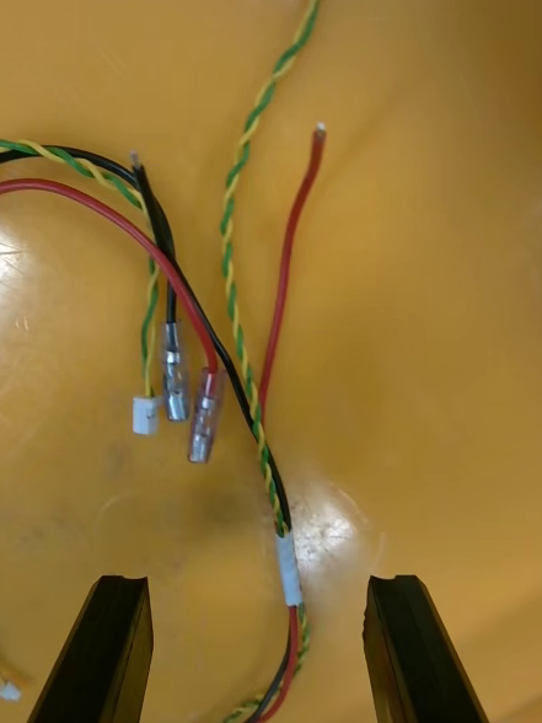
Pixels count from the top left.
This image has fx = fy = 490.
* **camera-nearest of the spot at pixel (519, 233) and the spot at pixel (263, 505):** the spot at pixel (519, 233)
* **camera depth of the spot at pixel (266, 164):** 9.2 cm
* **which nearer the spot at pixel (159, 150) or the spot at pixel (283, 578):** the spot at pixel (159, 150)
